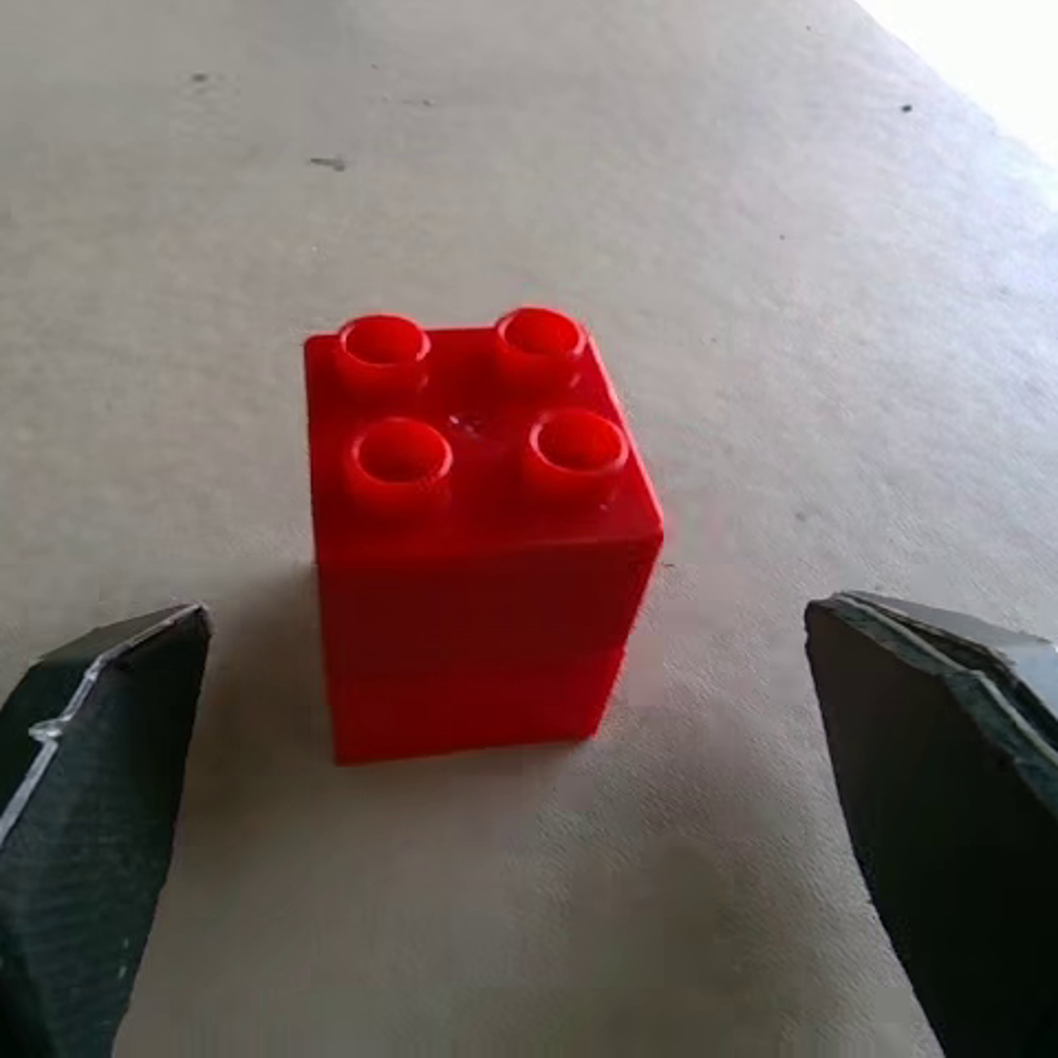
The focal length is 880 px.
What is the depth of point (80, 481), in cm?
12.8
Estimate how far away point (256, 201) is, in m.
0.178
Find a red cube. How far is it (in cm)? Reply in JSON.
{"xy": [474, 527], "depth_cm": 7.8}
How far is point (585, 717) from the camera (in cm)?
10.1
